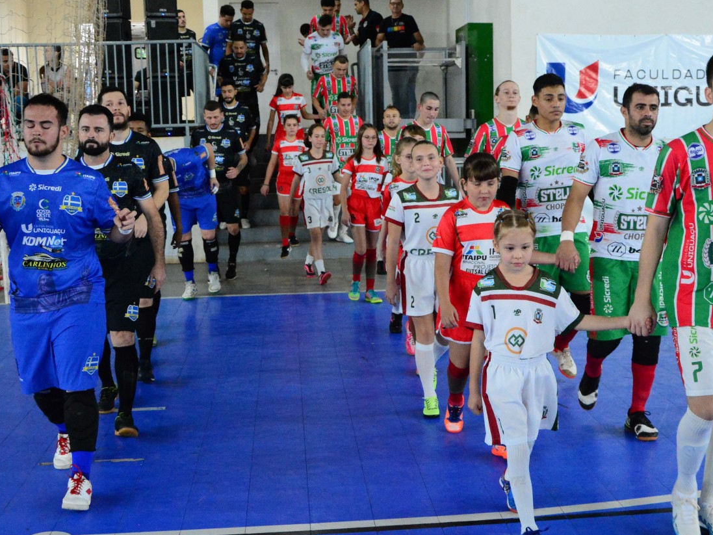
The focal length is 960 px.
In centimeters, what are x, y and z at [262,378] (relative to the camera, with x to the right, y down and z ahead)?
(-74, 88, 767)

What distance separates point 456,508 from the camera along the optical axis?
4.86 m

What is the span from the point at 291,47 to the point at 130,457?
636 inches

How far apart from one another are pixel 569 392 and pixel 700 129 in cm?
321

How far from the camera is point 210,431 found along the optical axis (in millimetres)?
6370

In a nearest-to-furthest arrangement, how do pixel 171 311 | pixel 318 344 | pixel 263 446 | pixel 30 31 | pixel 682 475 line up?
1. pixel 682 475
2. pixel 263 446
3. pixel 318 344
4. pixel 171 311
5. pixel 30 31

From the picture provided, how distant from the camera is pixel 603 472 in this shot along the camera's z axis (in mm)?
5294

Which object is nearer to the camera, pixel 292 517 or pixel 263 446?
pixel 292 517

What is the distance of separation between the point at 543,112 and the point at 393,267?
1.49 m

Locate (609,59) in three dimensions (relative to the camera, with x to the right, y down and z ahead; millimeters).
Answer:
(3784, -3108, 14385)

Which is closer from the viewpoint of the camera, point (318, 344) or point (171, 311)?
point (318, 344)

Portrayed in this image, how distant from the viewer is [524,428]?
4230 mm

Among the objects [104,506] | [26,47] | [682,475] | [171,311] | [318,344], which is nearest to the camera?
[682,475]

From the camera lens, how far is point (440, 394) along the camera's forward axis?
7105 mm

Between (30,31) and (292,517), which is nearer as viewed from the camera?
(292,517)

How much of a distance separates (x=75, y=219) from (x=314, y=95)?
11.5m

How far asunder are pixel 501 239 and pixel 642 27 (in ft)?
36.7

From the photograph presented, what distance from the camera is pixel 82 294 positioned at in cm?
497

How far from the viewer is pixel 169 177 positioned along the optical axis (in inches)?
301

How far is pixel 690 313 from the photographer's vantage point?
4.13 metres

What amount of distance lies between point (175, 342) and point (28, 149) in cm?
437

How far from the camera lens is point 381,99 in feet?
51.5

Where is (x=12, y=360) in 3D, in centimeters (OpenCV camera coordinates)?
(-298, 81, 851)
